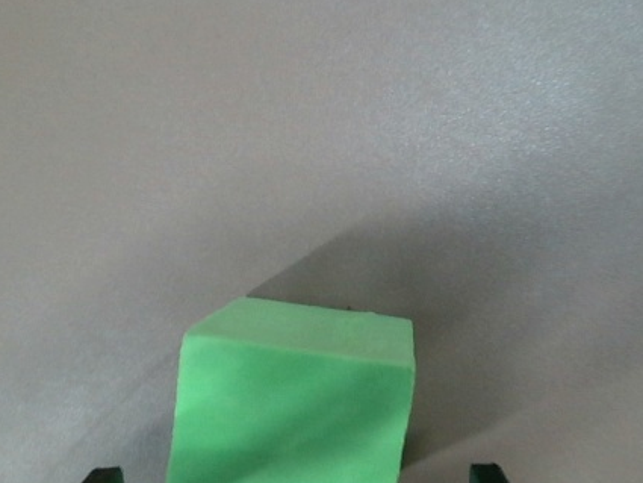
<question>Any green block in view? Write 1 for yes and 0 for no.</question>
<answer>1</answer>
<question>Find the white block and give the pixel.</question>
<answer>I don't see the white block anywhere in the frame.</answer>
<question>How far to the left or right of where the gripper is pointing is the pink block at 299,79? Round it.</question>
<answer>The camera can't see the pink block from here.</answer>
